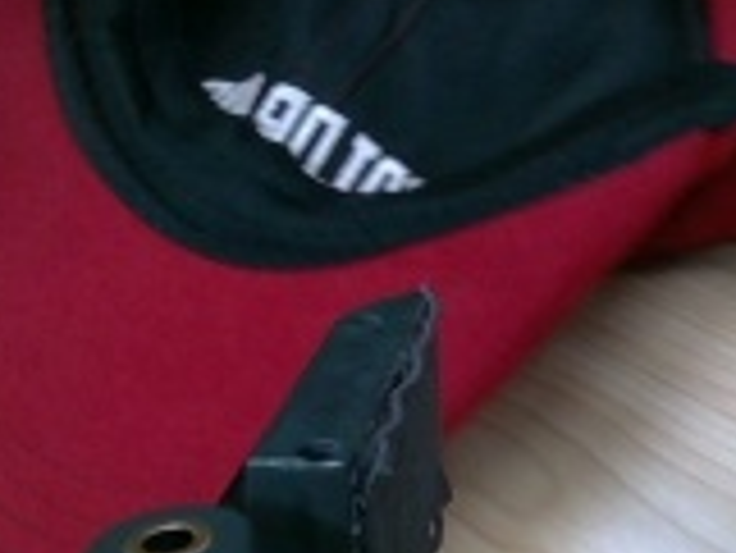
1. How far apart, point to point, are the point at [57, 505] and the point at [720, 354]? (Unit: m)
0.11 m.
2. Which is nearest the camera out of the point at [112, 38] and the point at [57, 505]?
The point at [57, 505].
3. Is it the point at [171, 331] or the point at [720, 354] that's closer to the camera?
The point at [720, 354].
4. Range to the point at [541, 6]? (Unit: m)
0.20 m.
